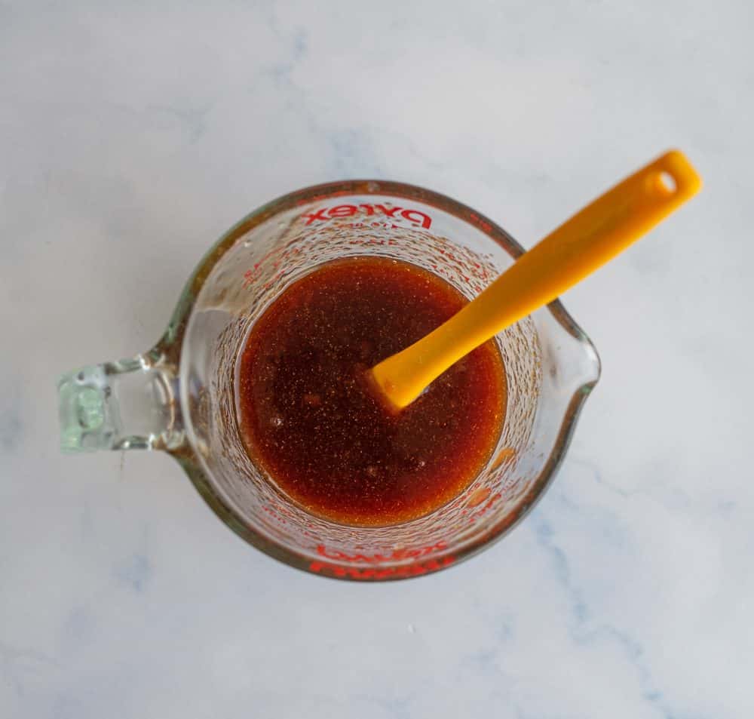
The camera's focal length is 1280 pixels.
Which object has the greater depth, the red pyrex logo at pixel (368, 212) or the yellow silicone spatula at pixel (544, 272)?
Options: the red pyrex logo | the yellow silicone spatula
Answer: the red pyrex logo
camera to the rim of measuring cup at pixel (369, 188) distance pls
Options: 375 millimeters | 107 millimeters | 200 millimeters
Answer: 375 millimeters
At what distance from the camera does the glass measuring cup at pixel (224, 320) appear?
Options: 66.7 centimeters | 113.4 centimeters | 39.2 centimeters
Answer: 39.2 centimeters
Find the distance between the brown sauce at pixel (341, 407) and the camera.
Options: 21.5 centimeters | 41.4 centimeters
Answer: 41.4 centimeters
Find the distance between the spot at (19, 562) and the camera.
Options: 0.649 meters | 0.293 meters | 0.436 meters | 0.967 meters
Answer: 0.436 meters
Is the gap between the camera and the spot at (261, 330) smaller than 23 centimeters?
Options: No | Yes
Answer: No
